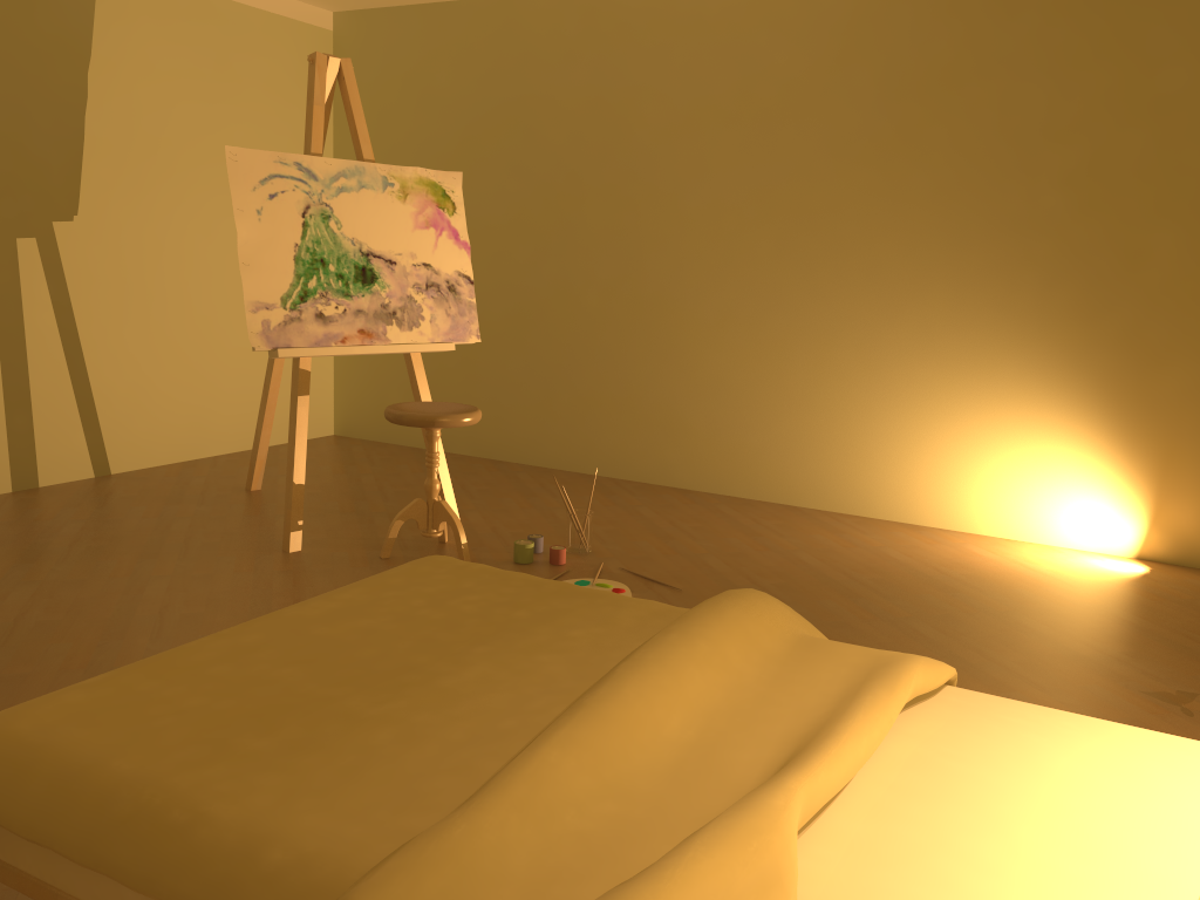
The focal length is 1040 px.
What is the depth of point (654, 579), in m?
3.667
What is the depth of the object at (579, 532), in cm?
397.0
